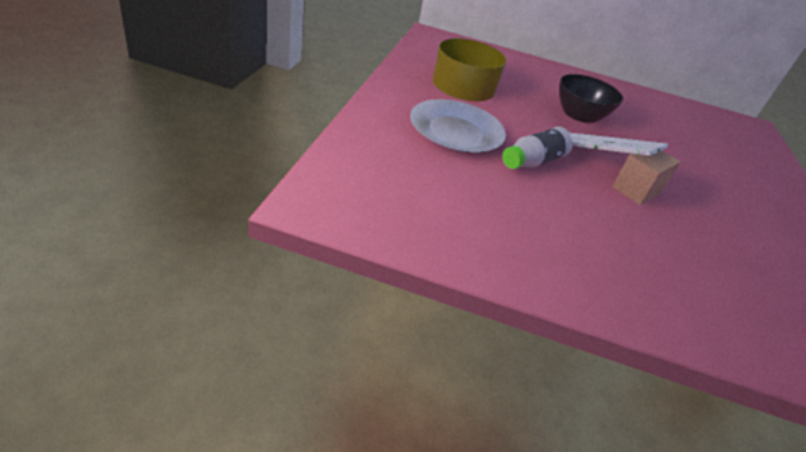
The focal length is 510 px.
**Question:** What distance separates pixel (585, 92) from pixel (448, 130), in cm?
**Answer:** 32 centimetres

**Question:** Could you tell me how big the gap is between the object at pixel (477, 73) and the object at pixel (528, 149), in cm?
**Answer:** 14 centimetres

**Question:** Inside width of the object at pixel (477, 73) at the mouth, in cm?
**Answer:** 12 centimetres

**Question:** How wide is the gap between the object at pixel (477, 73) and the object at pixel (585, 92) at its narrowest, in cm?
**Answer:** 10 centimetres

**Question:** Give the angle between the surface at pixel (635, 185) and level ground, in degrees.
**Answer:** 90 degrees

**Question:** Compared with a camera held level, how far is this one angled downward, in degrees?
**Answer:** 41 degrees

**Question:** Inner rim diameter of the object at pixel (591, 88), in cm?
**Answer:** 11 centimetres

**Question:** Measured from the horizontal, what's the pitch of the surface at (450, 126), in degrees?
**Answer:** 0 degrees

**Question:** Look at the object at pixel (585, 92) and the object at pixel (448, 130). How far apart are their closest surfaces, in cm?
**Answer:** 15 centimetres

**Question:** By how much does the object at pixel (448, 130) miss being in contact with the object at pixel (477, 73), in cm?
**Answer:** 4 centimetres

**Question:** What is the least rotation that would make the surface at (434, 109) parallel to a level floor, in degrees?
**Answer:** 21 degrees

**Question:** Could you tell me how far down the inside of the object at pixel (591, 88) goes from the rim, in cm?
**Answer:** 4 centimetres

